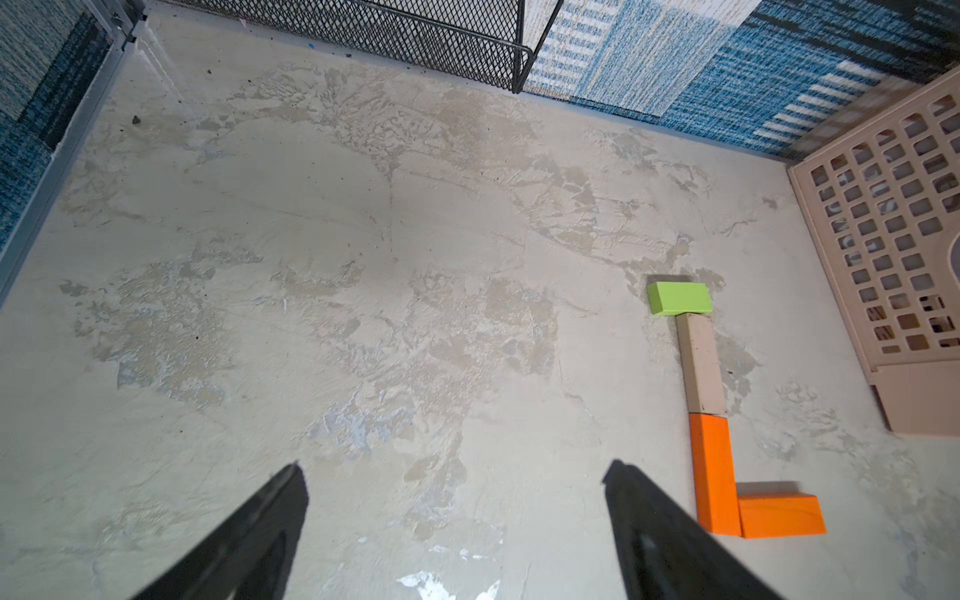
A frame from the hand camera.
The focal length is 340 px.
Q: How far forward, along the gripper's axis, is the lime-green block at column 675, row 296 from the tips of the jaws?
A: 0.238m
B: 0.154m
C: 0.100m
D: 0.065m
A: A
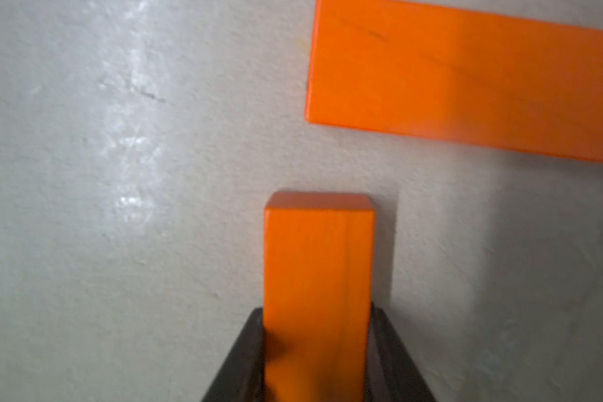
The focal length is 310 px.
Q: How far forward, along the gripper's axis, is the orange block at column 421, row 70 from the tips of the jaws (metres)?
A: 0.014m
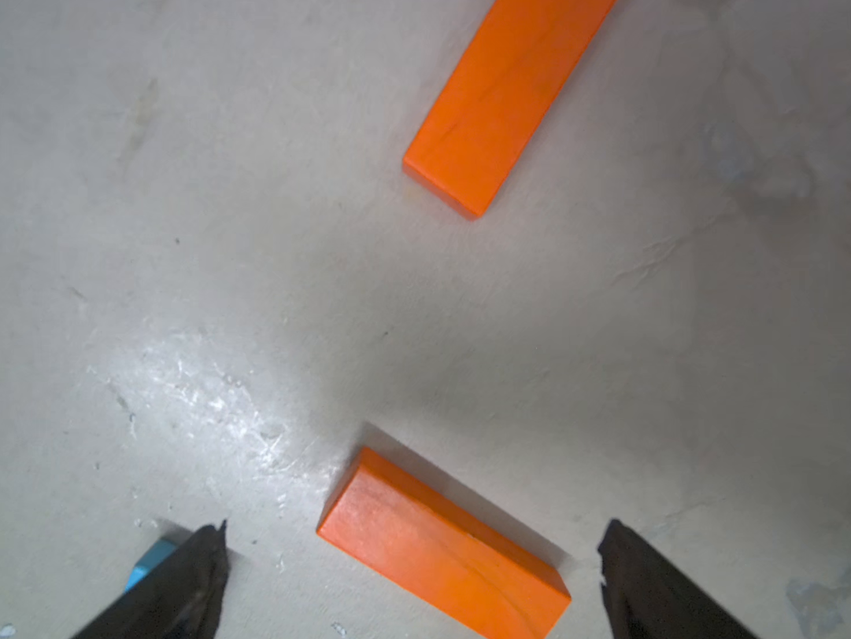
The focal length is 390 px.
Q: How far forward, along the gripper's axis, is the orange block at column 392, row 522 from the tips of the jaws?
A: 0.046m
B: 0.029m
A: B
